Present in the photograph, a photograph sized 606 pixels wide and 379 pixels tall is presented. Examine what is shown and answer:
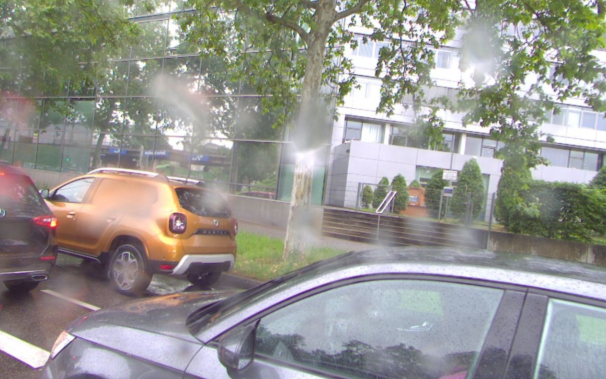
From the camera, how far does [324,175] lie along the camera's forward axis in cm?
1952

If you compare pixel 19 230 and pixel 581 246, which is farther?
pixel 581 246

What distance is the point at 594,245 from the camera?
1526cm

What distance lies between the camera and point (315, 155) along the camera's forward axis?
10.0 m

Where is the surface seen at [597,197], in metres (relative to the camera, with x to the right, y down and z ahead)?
(10.60, 0.29, 17.87)

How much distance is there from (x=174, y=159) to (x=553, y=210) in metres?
16.4

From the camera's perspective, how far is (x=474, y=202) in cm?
2033

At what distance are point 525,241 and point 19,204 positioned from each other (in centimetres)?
1536

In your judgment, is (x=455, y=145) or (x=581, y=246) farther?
(x=455, y=145)

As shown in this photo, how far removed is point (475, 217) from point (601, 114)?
12.5 meters

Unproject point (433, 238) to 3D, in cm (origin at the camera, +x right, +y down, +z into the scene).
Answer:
(483, 176, 1790)

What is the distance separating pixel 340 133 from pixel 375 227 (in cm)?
2555

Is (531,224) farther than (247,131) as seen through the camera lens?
No

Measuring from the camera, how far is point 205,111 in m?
29.1

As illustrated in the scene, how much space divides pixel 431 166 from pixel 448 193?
1792cm

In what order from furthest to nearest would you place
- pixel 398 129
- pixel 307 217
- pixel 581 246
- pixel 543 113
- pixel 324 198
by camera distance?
1. pixel 398 129
2. pixel 324 198
3. pixel 581 246
4. pixel 307 217
5. pixel 543 113

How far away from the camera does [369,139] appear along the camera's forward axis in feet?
151

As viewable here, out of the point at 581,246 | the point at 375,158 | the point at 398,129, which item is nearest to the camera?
the point at 581,246

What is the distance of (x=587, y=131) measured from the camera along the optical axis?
47460 millimetres

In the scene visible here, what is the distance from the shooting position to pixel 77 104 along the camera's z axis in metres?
34.0

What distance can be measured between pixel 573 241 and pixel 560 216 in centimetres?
85

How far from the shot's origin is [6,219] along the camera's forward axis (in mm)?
4723

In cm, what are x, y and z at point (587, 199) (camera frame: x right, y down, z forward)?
(891, 30, 1553)
